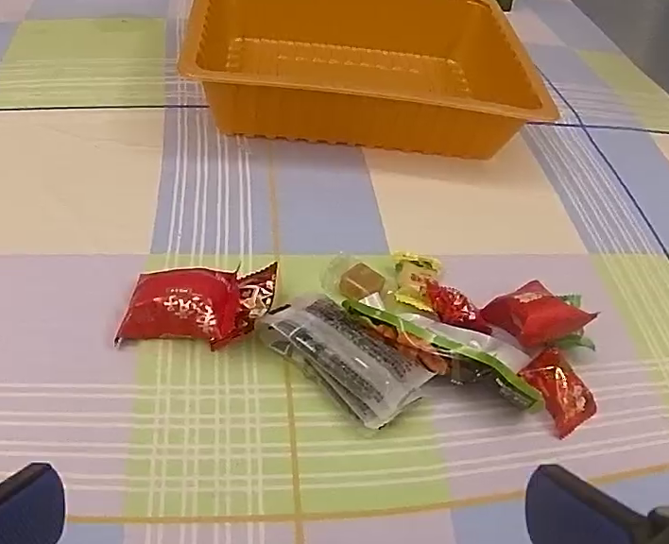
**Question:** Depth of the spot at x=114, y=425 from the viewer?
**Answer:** 32.1 cm or so.

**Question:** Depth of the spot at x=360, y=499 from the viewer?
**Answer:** 31.3 cm or so.

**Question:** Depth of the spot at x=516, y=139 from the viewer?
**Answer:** 57.9 cm or so.

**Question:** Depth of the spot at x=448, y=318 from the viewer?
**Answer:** 39.1 cm or so.

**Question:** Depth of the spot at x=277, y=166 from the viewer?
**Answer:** 49.7 cm or so.

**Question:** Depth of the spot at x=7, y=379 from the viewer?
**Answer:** 32.9 cm or so.

